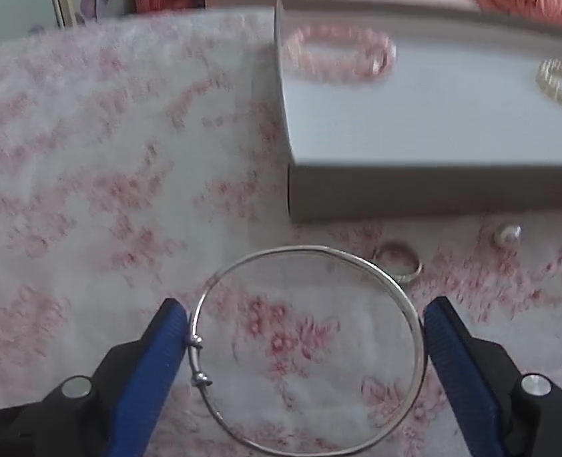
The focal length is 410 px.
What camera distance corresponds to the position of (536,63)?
294mm

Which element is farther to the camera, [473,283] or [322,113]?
[322,113]

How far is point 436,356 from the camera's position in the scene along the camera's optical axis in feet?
0.342

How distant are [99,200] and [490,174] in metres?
0.187

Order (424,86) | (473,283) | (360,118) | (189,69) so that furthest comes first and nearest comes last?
(189,69) > (424,86) > (360,118) > (473,283)

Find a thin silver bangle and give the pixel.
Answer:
(310, 352)

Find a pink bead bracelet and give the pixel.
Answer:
(340, 52)

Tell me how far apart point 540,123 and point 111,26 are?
39.3cm

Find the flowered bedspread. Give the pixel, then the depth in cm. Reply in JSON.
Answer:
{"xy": [43, 202], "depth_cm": 19.4}

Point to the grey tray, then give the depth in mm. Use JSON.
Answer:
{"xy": [496, 175], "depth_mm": 161}

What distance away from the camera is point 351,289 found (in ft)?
0.531

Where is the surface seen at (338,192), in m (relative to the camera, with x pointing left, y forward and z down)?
(-0.023, 0.167, -0.015)

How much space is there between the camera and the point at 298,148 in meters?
0.215

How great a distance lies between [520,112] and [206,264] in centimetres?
23.1

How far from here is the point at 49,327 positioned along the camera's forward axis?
0.148m

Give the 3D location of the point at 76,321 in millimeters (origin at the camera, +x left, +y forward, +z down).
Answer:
(84, 151, 39)

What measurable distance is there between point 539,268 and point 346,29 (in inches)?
9.17

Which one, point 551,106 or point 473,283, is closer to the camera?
point 473,283

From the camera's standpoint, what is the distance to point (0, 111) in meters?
0.259

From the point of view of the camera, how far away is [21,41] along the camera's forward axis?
1.161 ft

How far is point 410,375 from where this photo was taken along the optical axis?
0.137 m
